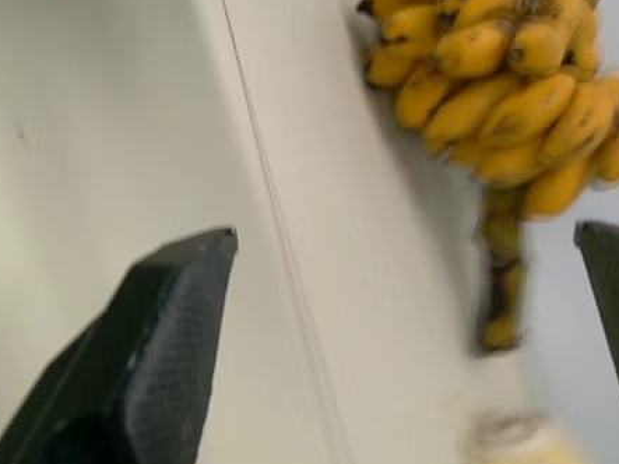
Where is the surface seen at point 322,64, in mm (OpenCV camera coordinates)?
(9, -119, 382)

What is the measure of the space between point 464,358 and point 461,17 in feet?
0.969

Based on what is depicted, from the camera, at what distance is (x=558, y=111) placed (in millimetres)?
376

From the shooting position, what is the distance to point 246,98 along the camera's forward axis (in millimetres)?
286

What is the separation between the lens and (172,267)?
0.252 ft

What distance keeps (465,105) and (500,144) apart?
0.039 metres

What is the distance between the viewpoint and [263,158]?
0.937 ft

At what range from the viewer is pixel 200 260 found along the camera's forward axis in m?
0.084

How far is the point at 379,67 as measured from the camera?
419 millimetres

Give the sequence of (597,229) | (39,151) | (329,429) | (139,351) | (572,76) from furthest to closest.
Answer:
(572,76)
(329,429)
(39,151)
(597,229)
(139,351)

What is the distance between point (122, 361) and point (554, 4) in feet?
1.585

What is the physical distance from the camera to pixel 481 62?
36.6cm

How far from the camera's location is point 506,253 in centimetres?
46.6

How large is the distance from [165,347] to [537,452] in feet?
1.424

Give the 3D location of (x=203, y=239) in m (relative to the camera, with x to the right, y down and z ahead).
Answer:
(-0.018, 0.001, 0.094)

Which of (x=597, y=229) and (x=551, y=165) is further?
(x=551, y=165)

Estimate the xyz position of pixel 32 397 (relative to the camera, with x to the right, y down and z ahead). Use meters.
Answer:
(-0.031, 0.018, 0.064)

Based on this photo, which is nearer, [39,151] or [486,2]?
[39,151]

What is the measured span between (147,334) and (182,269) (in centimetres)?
1.3

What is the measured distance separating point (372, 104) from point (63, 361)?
0.405 meters

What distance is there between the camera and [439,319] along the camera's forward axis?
0.460m

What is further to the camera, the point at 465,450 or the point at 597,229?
the point at 465,450

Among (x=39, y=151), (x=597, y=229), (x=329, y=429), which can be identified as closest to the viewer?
(x=597, y=229)
